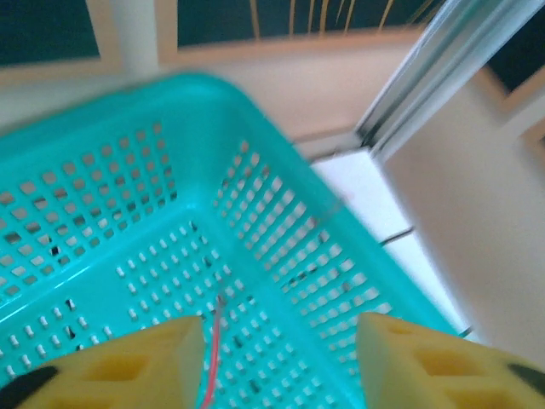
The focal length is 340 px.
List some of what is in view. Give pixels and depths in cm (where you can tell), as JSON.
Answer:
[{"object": "teal basket", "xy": [102, 153], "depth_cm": 18.6}, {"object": "single red cable", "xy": [213, 359]}]

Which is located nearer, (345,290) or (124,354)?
(124,354)

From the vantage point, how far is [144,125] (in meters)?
0.193

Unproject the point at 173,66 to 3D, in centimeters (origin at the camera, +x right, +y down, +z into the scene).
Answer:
(-6.1, -8.7, 20.6)

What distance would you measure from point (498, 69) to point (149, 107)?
0.901 feet

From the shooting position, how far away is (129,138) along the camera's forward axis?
7.57 inches

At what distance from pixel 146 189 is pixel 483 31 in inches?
11.11

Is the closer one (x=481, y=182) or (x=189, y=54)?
(x=189, y=54)

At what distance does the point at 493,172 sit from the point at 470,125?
47mm

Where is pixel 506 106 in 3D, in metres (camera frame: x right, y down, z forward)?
(0.194, -0.084, 0.276)

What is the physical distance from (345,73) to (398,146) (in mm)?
122

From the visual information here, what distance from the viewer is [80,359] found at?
6.7cm

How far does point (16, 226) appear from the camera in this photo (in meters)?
0.178

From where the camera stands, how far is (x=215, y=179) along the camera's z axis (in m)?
0.248

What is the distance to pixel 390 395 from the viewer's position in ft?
0.226

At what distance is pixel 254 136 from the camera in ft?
0.659

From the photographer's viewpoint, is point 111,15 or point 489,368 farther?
point 111,15

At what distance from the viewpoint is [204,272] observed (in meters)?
0.256
